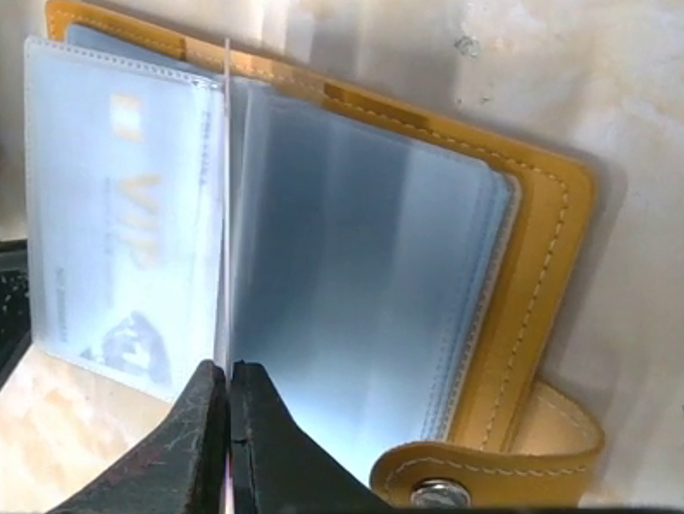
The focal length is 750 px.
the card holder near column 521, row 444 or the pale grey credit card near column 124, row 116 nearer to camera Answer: Pretty sure it's the card holder.
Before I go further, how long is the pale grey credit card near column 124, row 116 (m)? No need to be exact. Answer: About 0.09 m.
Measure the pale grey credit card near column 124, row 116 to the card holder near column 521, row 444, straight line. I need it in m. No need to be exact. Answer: Around 0.12 m.
